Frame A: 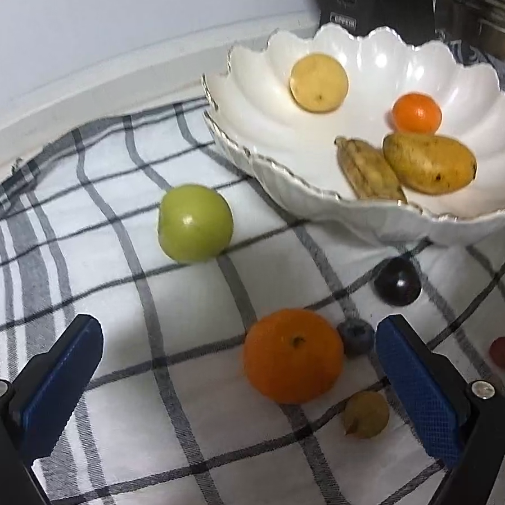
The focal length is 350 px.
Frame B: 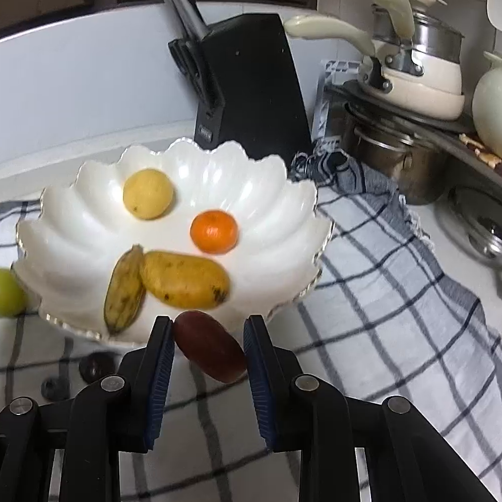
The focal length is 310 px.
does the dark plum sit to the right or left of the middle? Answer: Left.
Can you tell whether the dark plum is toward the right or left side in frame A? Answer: Right.
